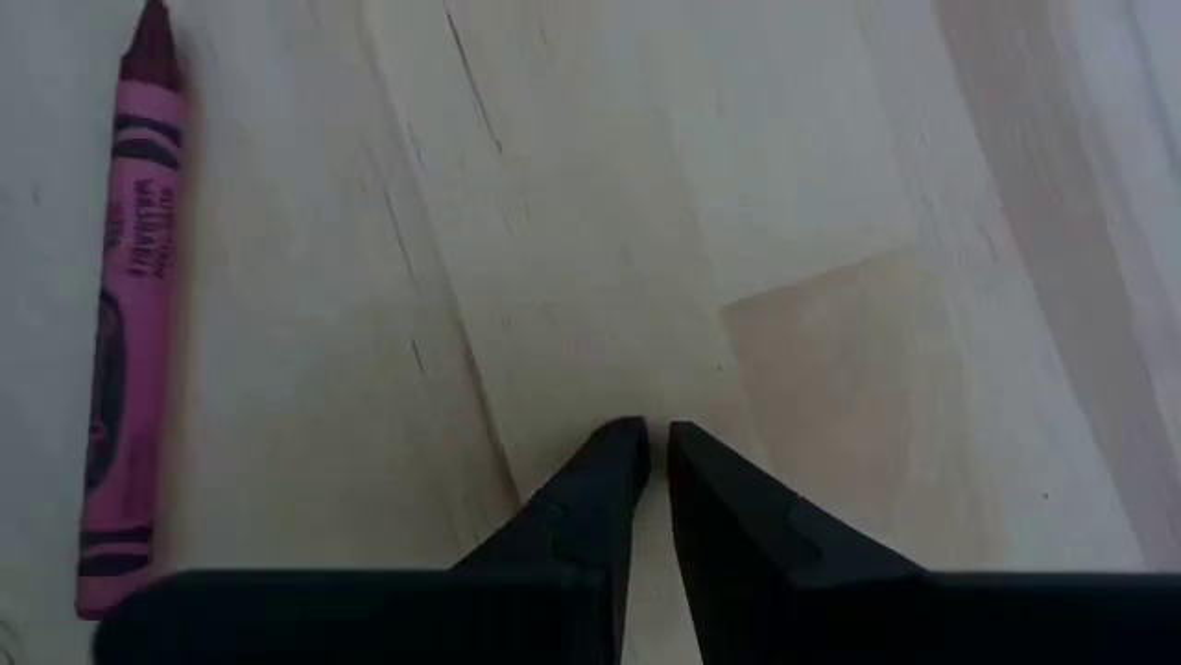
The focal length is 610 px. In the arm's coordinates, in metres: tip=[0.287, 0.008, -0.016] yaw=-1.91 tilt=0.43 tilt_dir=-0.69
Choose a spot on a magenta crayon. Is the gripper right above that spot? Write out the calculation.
Magenta crayon: pixel (130, 386)
Where the gripper would land: (655, 439)
Gap right in the picture ≈ -0.082 m
Gap up in the picture ≈ 0.010 m
Picture right, in the arm's axes = (cos(yaw), sin(yaw)) = (cos(-1.91), sin(-1.91)) = (-0.333, -0.943)
Picture up, in the arm's axes = (-sin(yaw), cos(yaw)) = (0.943, -0.333)
Move = gap right × picture right + gap up × picture up = -0.082 × (-0.333, -0.943) + 0.010 × (0.943, -0.333) = (0.037, 0.074) m
Goal = tip + move = (0.287, 0.008) + (0.037, 0.074) = (0.324, 0.082) m
Distance to move = √(0.037² + 0.074²) = 0.083 m
Lined up (within 0.02 m)? 0.083 ≥ 0.02, so no
